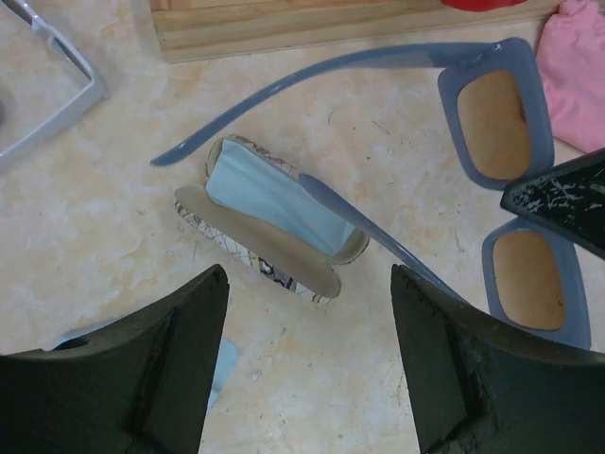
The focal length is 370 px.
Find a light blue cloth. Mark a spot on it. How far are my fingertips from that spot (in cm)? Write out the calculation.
Where the fingertips would meet: pixel (309, 275), depth ≈ 14.9 cm
Light blue cloth: pixel (244, 183), depth ≈ 33.5 cm
Ahead = object depth − fingertip depth = 33.5 − 14.9 = 18.6 cm
Right of the fingertips ≈ -5.8 cm
Down from the fingertips ≈ -5.9 cm
Distance = √(ahead² + right² + down²) = √(18.6² + (-5.8)² + (-5.9)²) = 20.4 cm
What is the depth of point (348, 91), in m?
0.395
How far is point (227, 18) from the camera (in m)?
0.333
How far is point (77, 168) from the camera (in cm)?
33.1
